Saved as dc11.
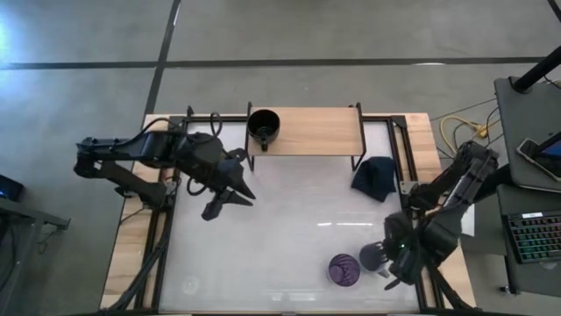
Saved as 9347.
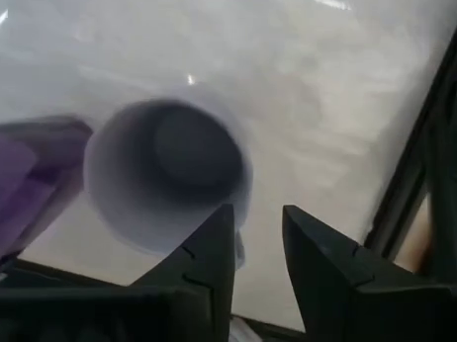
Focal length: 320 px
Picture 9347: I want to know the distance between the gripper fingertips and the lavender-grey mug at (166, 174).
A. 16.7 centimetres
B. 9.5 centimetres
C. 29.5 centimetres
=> A.
